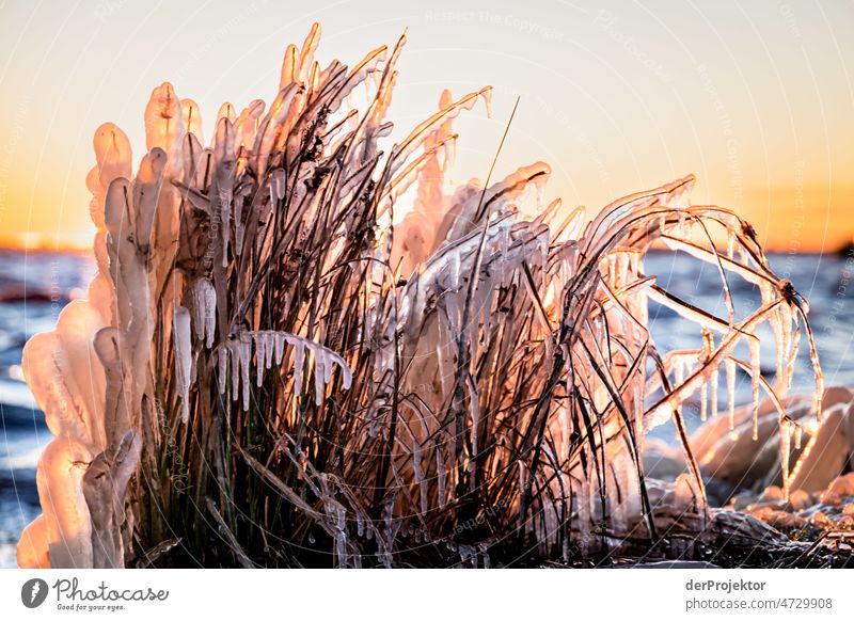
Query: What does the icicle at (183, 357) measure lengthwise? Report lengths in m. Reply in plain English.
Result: Measured along its longest side, the icicle at (183, 357) is about 0.11 metres.
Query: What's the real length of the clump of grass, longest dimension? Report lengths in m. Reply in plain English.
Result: The span of the clump of grass along its longest direction is 0.78 metres.
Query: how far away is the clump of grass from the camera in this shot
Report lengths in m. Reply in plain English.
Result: The camera sees the clump of grass at a depth of 1.52 metres.
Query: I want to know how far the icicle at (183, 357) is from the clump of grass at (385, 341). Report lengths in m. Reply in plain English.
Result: A straight line from the icicle at (183, 357) to the clump of grass at (385, 341) would be 0.20 metres long.
